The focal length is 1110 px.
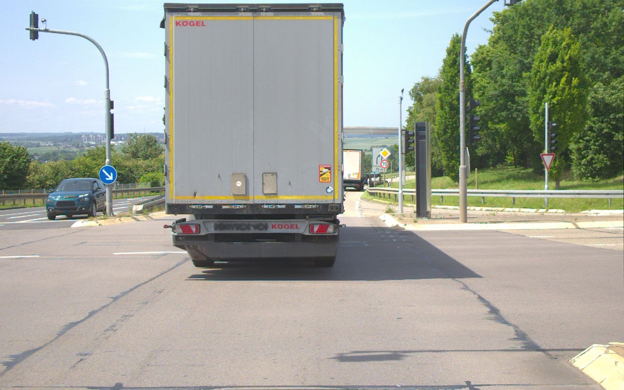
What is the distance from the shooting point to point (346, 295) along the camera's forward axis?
14.6 m

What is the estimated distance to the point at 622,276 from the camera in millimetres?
17575

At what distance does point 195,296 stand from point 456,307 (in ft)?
11.2

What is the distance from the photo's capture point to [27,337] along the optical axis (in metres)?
10.7

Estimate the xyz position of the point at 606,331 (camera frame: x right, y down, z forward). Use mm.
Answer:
(2962, 1398, 11131)

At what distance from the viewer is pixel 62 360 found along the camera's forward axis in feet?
30.7

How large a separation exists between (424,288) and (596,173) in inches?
1818

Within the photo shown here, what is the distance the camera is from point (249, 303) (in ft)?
44.2

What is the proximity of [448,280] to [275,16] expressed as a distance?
475cm

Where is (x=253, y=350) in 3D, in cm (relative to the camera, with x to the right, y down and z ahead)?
(-49, 140, 984)

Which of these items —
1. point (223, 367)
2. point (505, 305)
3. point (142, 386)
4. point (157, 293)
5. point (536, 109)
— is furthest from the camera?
point (536, 109)

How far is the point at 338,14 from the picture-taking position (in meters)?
15.2

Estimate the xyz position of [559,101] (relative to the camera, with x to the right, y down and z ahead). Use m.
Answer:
(11.72, -4.20, 52.37)

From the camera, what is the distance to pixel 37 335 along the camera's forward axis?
421 inches

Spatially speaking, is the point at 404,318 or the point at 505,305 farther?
the point at 505,305

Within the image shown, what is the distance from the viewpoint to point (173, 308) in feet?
42.7

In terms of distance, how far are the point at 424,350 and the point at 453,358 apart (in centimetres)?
56

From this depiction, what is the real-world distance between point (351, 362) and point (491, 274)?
360 inches

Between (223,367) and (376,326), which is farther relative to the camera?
(376,326)

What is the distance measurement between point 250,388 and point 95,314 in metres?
4.82

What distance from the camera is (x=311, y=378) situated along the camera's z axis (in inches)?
329

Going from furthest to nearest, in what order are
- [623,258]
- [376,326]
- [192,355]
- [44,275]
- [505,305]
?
1. [623,258]
2. [44,275]
3. [505,305]
4. [376,326]
5. [192,355]

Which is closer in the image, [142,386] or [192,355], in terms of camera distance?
[142,386]
